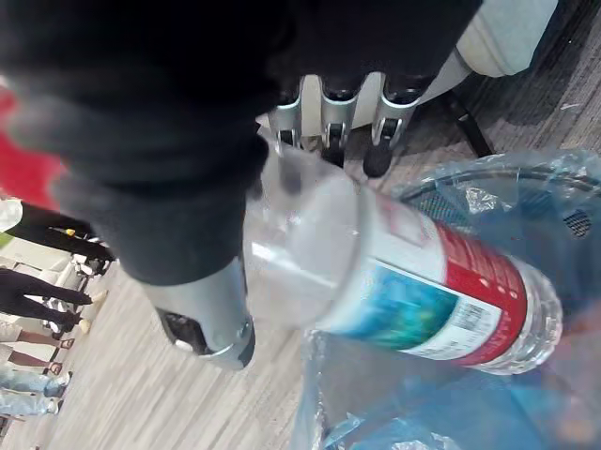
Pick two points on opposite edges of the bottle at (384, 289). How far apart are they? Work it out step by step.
Physical size ≈ 5.0 cm
Edge pixels: (362, 340), (420, 213)
Size in the image = √((420 - 362)² + (340 - 213)²) = 140 px
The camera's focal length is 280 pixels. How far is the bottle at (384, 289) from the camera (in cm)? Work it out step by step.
Depth = focal length · physical size / size in the image = 280 · 5.0 / 140 = 10.0 cm
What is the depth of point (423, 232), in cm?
9.6
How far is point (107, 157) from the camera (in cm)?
4.5
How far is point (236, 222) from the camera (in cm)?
6.3
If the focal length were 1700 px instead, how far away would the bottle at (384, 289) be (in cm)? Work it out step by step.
Depth = focal length · physical size / size in the image = 1700 · 5.0 / 140 = 60.7 cm
